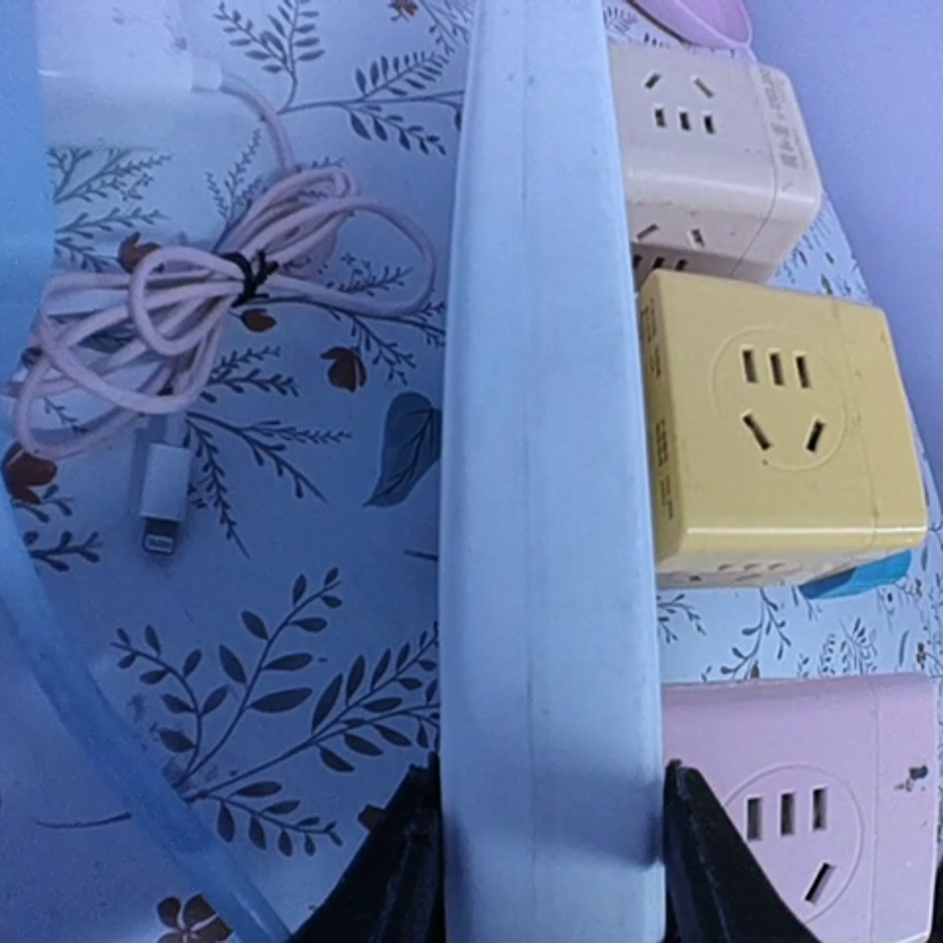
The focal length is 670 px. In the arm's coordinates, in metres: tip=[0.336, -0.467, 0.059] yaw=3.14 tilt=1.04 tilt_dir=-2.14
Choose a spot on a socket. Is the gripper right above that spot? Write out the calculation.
Socket: at (723, 185)
Going straight down, the gripper lands at: (556, 801)
Gap right in the image ≈ 0.035 m
Gap up in the image ≈ 0.128 m
Image right, in the arm's axes = (cos(yaw), sin(yaw)) = (cos(3.14), sin(3.14)) = (-1.000, 0.002)
Image up, in the arm's axes = (-sin(yaw), cos(yaw)) = (-0.002, -1.000)
Move = gap right * image right + gap up * image up = 0.035 * (-1.000, 0.002) + 0.128 * (-0.002, -1.000) = (-0.035, -0.128) m
Goal = tip + move = (0.336, -0.467) + (-0.035, -0.128) = (0.301, -0.595) m
Length of the move = sqrt((-0.035)^2 + (-0.128)^2) = 0.133 m
Lined up (within 0.02 m)? 0.133 >= 0.02, so no
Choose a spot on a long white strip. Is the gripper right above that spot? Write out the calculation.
Long white strip: at (553, 775)
Going straight down, the gripper lands at: (556, 801)
Gap right in the image ≈ -0.013 m
Gap up in the image ≈ 0.006 m
Image right, in the arm's axes = (cos(yaw), sin(yaw)) = (cos(3.14), sin(3.14)) = (-1.000, 0.002)
Image up, in the arm's axes = (-sin(yaw), cos(yaw)) = (-0.002, -1.000)
Move = gap right * image right + gap up * image up = -0.013 * (-1.000, 0.002) + 0.006 * (-0.002, -1.000) = (0.013, -0.006) m
Goal = tip + move = (0.336, -0.467) + (0.013, -0.006) = (0.349, -0.473) m
Length of the move = sqrt(0.013^2 + (-0.006)^2) = 0.014 m
Lined up (within 0.02 m)? 0.014 < 0.02, so yes
